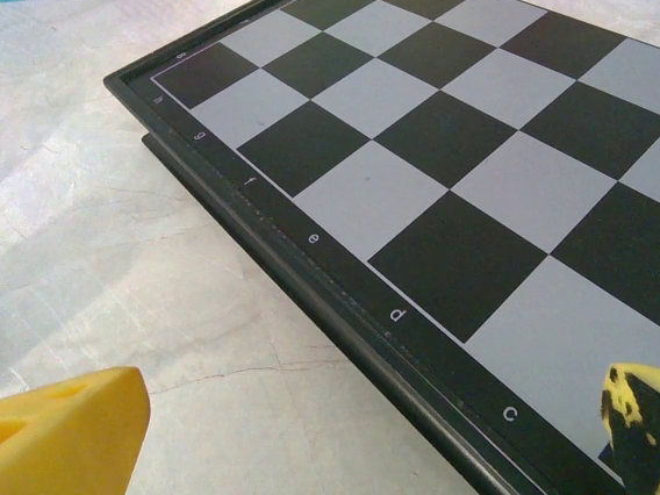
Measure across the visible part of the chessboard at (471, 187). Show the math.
True size ≈ 18.2 cm
Endpoints: (323, 329), (627, 38)
Size in pixels = √((627 − 323)² + (329 − 38)²) = 421 px
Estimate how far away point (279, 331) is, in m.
0.180
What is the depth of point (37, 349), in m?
0.187
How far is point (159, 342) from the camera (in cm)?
18.2
